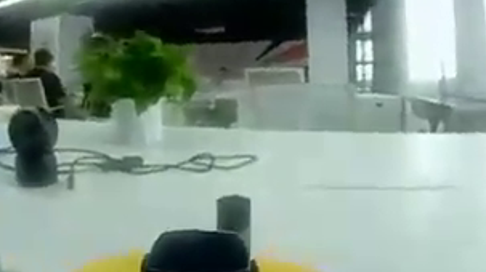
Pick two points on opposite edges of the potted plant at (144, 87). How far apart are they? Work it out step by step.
Physical span ≈ 30.0 cm
Edge pixels: (87, 92), (194, 84)
Span in pixels = √((194 - 87)² + (92 - 84)²) = 107 px
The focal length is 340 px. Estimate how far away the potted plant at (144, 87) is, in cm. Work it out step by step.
Distance from the camera = focal length · physical span / span in pixels = 340 · 30.0 / 107 = 95.3 cm
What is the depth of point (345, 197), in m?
0.487
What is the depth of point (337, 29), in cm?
507.2
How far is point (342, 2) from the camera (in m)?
5.057
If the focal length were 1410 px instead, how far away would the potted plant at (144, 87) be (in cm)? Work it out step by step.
Distance from the camera = focal length · physical span / span in pixels = 1410 · 30.0 / 107 = 395.3 cm
